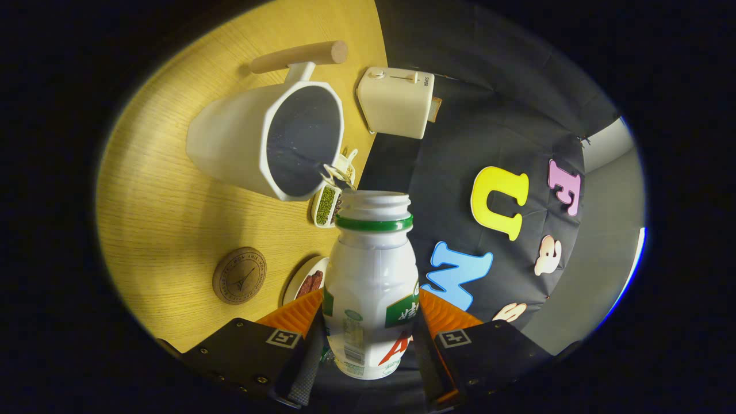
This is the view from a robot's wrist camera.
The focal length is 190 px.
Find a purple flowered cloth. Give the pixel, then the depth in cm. The camera can't see the purple flowered cloth from here.
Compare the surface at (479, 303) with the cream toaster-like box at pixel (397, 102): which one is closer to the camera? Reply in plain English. I'd say the cream toaster-like box at pixel (397, 102).
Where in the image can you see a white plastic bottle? (371, 276)
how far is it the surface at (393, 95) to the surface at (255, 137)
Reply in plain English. Roughly 36.5cm.
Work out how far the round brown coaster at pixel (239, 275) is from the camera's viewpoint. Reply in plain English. Somewhere near 18.2cm.
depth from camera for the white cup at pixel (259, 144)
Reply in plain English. Estimated at 6.2cm.
